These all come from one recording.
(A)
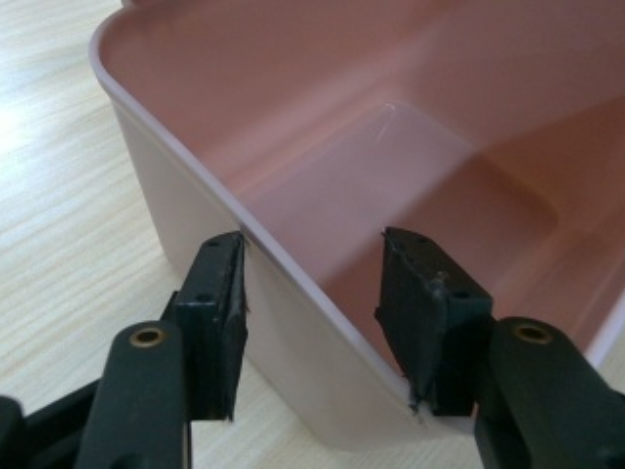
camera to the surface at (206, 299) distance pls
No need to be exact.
Roughly 0.07 m.
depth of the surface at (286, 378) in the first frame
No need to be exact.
Its depth is about 0.17 m.
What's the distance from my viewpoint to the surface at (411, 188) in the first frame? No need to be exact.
0.27 m, roughly.
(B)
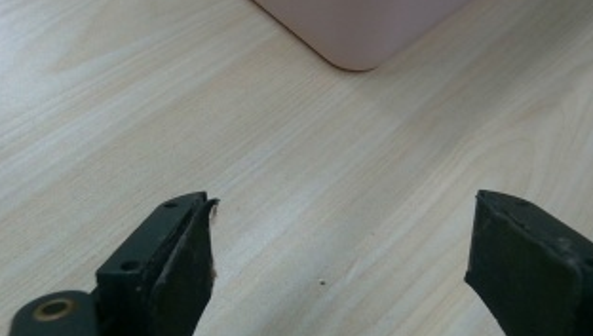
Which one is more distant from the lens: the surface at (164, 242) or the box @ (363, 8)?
It's the box @ (363, 8).
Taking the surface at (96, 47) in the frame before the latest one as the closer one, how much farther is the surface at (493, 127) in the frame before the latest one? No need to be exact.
Depth difference is 0.16 m.
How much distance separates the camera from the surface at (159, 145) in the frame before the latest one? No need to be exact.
Maybe 0.11 m.
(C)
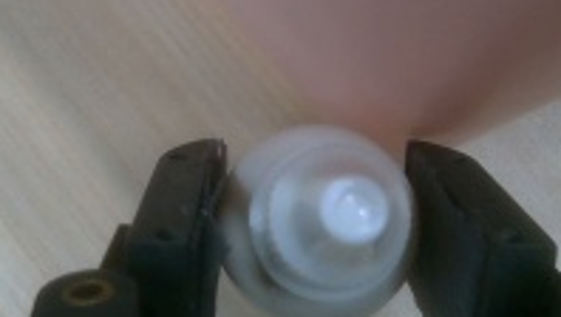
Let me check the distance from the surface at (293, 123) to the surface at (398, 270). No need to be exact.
That's roughly 0.06 m.
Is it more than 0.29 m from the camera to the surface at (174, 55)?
no
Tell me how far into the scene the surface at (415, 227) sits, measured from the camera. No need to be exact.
Close to 0.09 m.
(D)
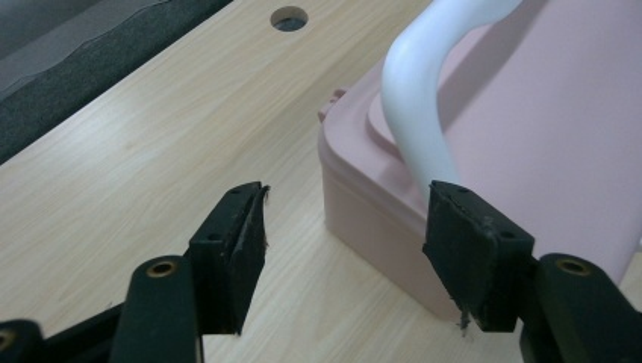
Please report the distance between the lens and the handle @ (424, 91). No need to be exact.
About 0.12 m.
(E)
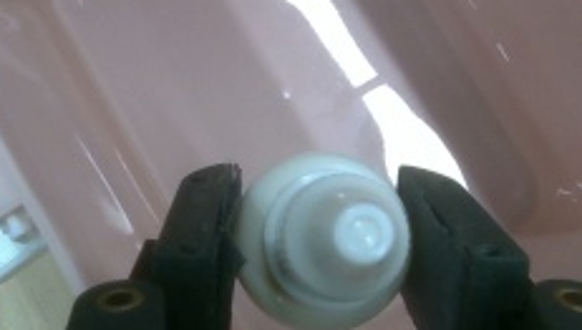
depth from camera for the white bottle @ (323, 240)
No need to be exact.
Its depth is about 0.08 m.
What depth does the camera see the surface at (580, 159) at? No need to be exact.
It's roughly 0.22 m from the lens.
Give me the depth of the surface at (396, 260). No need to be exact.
Somewhere near 0.09 m.
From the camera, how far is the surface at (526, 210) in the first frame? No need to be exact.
The surface at (526, 210) in the first frame sits about 0.28 m away.
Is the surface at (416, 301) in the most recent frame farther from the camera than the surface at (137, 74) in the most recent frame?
no
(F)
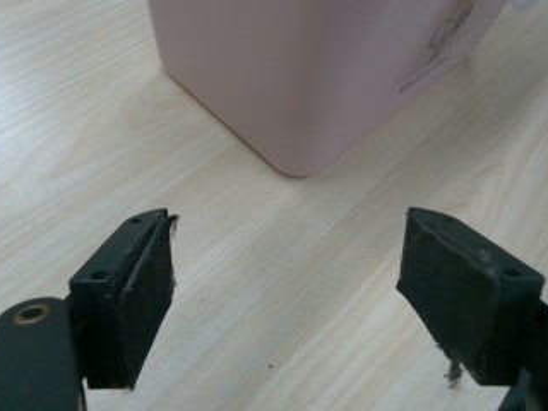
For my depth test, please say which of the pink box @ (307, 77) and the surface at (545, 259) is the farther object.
The more distant is the surface at (545, 259).
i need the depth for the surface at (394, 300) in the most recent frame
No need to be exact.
0.19 m.
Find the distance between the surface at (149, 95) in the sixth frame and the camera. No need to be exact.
Around 0.25 m.
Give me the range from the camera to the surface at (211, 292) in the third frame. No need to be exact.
Close to 0.08 m.
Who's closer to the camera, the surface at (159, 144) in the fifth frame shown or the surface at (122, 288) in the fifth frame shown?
The surface at (122, 288) in the fifth frame shown is closer.
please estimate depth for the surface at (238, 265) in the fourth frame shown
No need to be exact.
0.08 m or so.
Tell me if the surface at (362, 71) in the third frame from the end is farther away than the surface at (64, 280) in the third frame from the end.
yes
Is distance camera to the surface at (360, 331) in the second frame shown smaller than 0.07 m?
no
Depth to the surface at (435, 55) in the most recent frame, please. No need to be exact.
0.22 m.
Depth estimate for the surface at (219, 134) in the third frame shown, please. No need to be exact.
Estimated at 0.14 m.
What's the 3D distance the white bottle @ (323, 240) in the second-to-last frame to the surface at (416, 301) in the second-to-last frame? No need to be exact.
Just about 0.02 m.
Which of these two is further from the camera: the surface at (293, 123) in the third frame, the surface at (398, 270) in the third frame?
It's the surface at (293, 123) in the third frame.
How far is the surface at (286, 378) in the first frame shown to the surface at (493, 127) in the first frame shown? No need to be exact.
Roughly 0.21 m in a straight line.
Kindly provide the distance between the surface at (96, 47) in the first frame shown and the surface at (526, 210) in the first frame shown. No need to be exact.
Around 0.25 m.
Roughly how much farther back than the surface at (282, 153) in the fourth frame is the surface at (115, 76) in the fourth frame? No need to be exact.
Something like 0.89 m.
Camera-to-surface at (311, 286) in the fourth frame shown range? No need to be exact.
Somewhere near 0.28 m.
